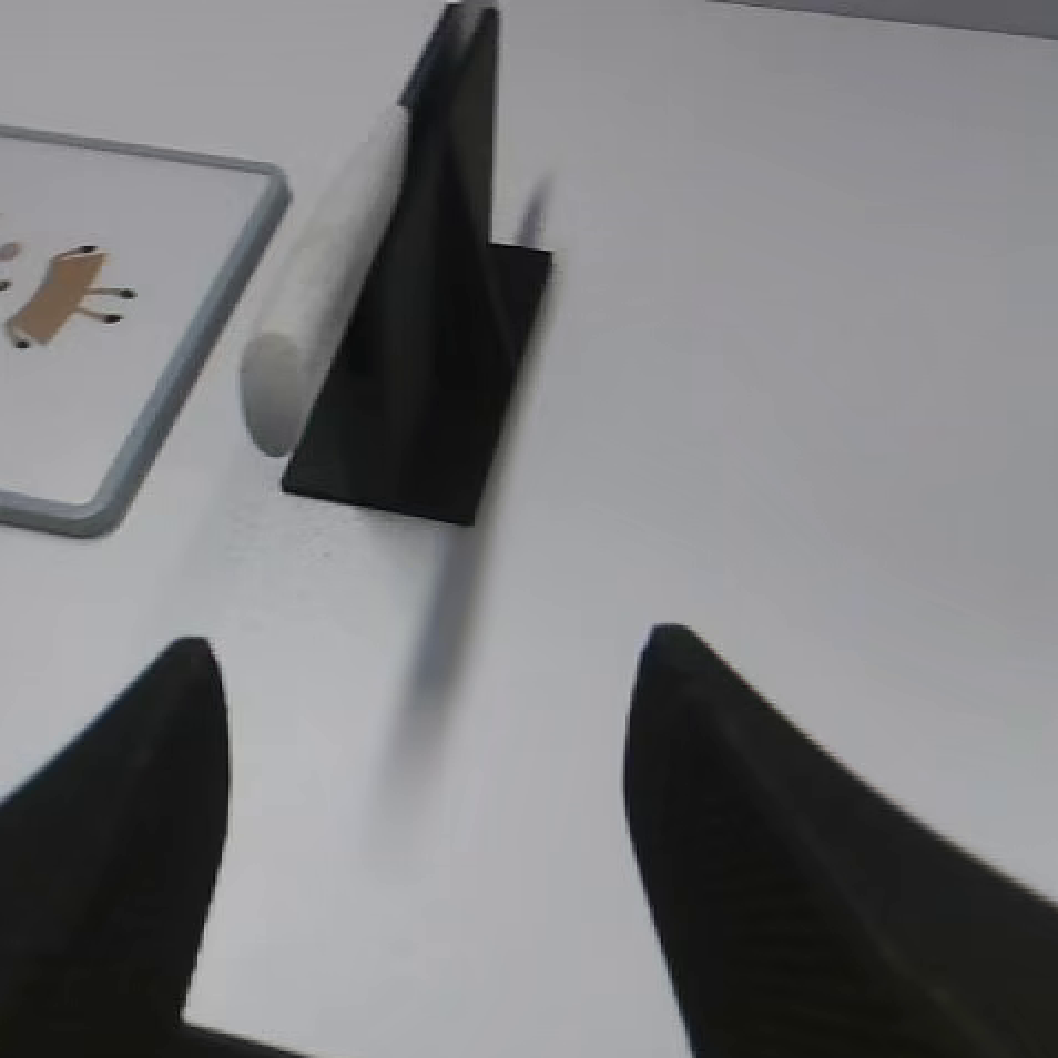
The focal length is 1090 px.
**What's the actual width across the knife handle (centimeters)?**
2.2 cm

